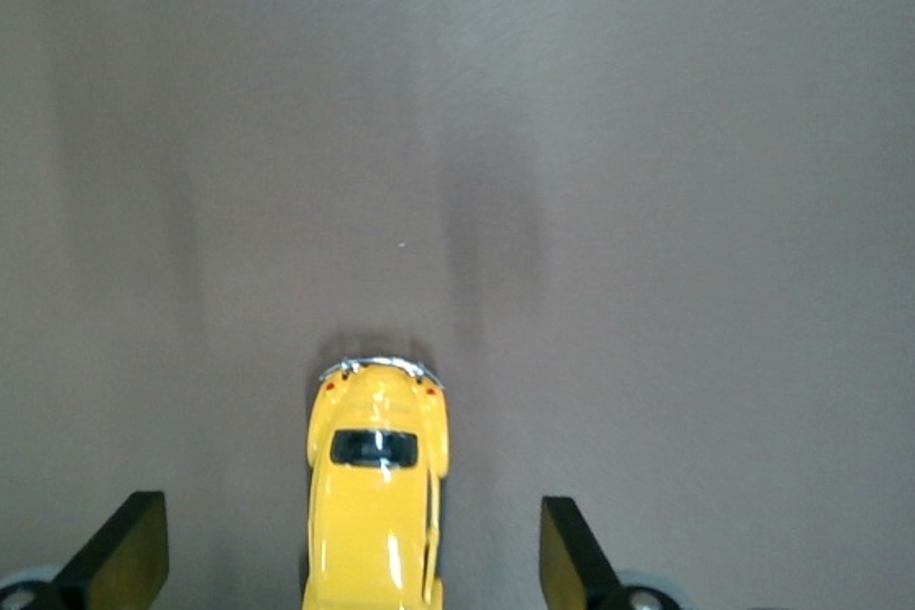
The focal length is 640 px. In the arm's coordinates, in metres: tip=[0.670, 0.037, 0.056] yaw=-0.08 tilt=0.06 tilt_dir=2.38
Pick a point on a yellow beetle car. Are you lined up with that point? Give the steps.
Yellow beetle car: pixel (377, 525)
Where the gripper would land: (366, 479)
Error right in the picture ≈ 0.003 m
Error up in the picture ≈ -0.013 m
Picture right, in the arm's axes = (cos(yaw), sin(yaw)) = (cos(-0.08), sin(-0.08)) = (0.997, -0.080)
Picture up, in the arm's axes = (-sin(yaw), cos(yaw)) = (0.080, 0.997)
Move = error right × picture right + error up × picture up = 0.003 × (0.997, -0.080) + (-0.013) × (0.080, 0.997) = (0.002, -0.013) m
Target = tip + move = (0.670, 0.037) + (0.002, -0.013) = (0.672, 0.024) m
Distance to move = √(0.002² + (-0.013)²) = 0.013 m
Lined up (within 0.02 m)? 0.013 < 0.02, so yes
